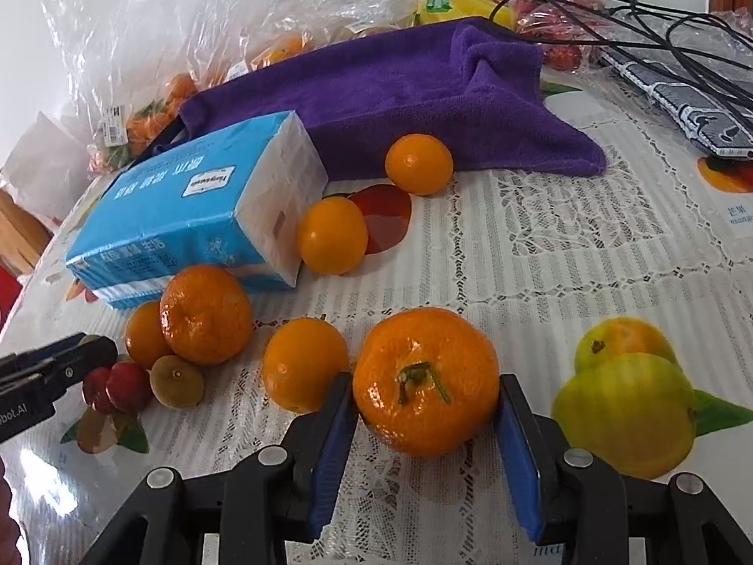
<question>Scanning the photo from the right edge inward, does the stemmed tangerine seen at (428, 354) show up earlier than the bumpy orange seen at (206, 313)?</question>
<answer>yes</answer>
<question>Suppose the stemmed tangerine seen at (428, 354) were placed in the patterned packet seen at (721, 134)'s spot. Would it appear larger in the camera image than it does now?</question>
<answer>no</answer>
<question>To drag the patterned packet seen at (721, 134) away from the bumpy orange seen at (206, 313), should I pull it leftward in the picture?</question>
<answer>no</answer>
<question>If the patterned packet seen at (721, 134) is to end up where the blue tissue pack is now, must it go left or right in the camera view?</question>
<answer>left</answer>
<question>Sorting detections by x descending, would the blue tissue pack come after or before an object sitting exactly at the image centre?</question>
<answer>after</answer>
<question>Would a person facing the camera see the stemmed tangerine seen at (428, 354) to the left of the olive-brown fruit seen at (177, 380)?</question>
<answer>yes</answer>
